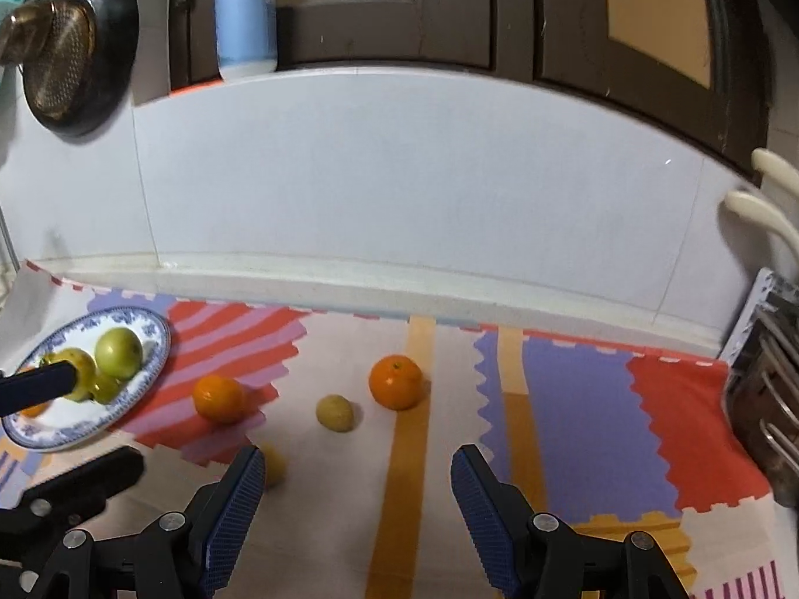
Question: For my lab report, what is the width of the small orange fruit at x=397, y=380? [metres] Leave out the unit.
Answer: 0.041

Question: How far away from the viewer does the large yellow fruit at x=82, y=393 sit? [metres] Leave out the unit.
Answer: 0.252

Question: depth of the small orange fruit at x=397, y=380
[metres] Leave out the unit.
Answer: 0.258

